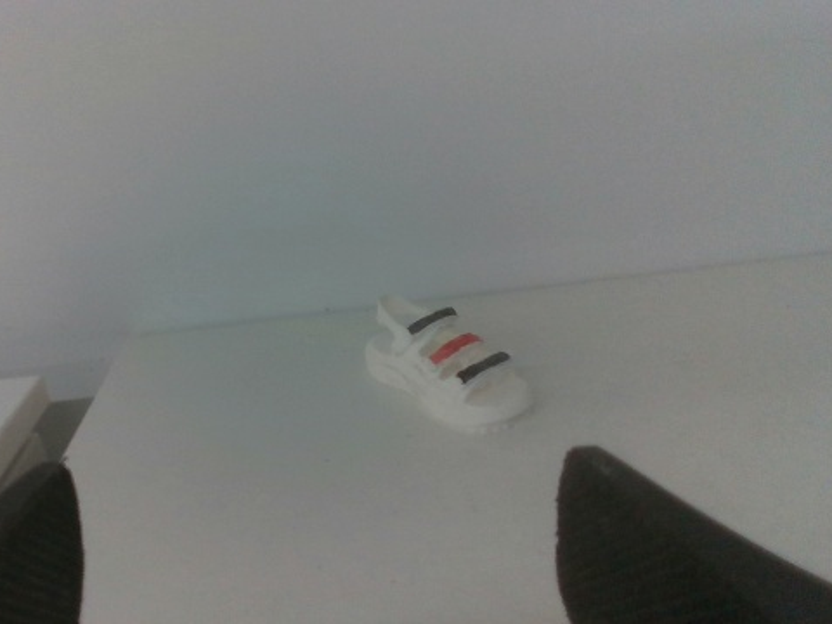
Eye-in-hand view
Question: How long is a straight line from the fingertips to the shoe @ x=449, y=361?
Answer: About 365 mm.

